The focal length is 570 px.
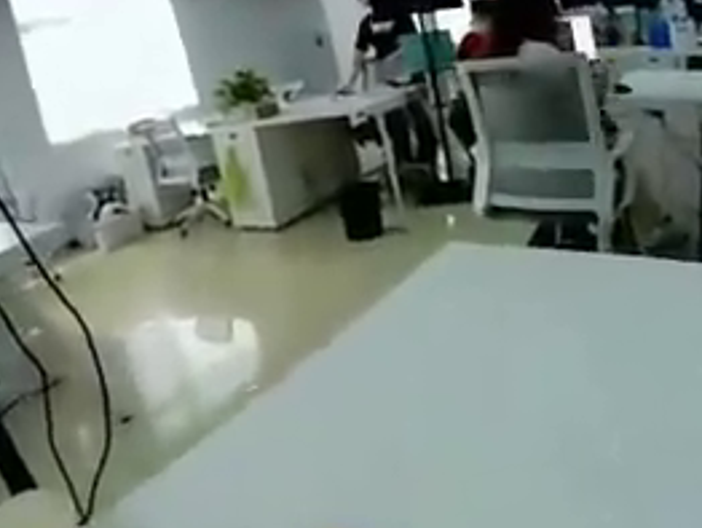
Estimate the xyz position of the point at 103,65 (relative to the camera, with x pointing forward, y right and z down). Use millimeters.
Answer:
(4516, -2148, -1825)

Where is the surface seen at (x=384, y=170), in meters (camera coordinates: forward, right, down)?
(4.417, 0.277, -0.730)

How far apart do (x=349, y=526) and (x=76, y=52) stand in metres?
5.00

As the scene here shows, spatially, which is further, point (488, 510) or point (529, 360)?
point (529, 360)

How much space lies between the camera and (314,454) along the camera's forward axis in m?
0.50

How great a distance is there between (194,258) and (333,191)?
124.2cm

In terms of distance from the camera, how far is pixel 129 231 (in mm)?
4302

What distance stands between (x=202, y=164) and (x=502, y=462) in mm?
4061

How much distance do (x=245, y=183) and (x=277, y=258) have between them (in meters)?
0.75

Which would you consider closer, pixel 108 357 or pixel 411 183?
pixel 108 357

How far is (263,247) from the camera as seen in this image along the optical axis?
11.626 feet

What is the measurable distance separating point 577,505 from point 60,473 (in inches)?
71.14

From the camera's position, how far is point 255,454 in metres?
0.51

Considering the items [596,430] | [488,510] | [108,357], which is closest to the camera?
[488,510]

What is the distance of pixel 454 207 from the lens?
3.67m

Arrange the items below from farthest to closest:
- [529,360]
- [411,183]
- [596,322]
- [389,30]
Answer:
1. [411,183]
2. [389,30]
3. [596,322]
4. [529,360]

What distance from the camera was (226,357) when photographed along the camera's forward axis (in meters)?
2.32

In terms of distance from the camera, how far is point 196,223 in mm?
4376

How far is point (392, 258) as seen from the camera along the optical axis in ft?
9.95

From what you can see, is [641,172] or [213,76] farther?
[213,76]

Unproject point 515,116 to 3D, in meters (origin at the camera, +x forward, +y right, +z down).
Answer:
(1.798, 0.566, -0.482)

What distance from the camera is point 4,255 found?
1600mm

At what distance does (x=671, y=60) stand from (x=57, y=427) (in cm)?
555.3
